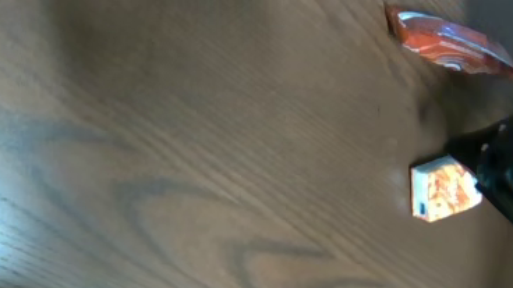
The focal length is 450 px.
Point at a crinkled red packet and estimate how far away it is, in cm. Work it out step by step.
Location: (457, 48)
Edges: (444, 65), (458, 26)
Size in pixels = √((458 − 444)² + (65 − 26)²) = 41 px
True size ≈ 3.9 cm
Depth = focal length × true size ÷ size in pixels = 450 × 3.9 ÷ 41 = 42.8 cm
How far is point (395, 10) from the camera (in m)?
0.428
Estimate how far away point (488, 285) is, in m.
0.525
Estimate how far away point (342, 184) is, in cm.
42.9
